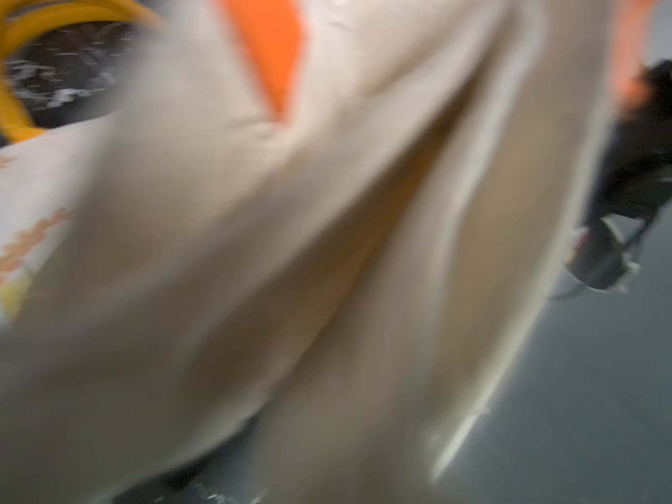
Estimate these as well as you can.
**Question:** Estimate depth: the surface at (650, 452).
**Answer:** Roughly 266 mm.

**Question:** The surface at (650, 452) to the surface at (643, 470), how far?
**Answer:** Roughly 19 mm.

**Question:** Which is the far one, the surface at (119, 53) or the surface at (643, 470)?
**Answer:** The surface at (119, 53).

